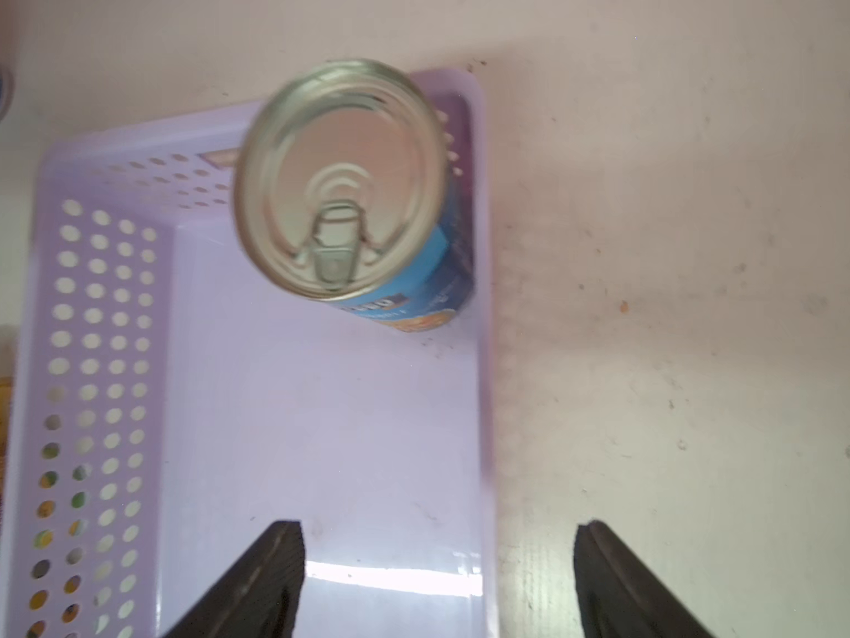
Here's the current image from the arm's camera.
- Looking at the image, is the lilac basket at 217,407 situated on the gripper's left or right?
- Left.
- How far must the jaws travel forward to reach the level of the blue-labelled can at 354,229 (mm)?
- 78 mm.
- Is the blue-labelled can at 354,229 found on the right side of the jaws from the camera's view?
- No.
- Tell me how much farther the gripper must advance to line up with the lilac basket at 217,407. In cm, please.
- 15.5 cm.
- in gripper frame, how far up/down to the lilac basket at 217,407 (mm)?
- Down by 79 mm.
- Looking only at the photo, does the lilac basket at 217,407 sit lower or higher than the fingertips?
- Higher.
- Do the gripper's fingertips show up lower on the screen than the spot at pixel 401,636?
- No.
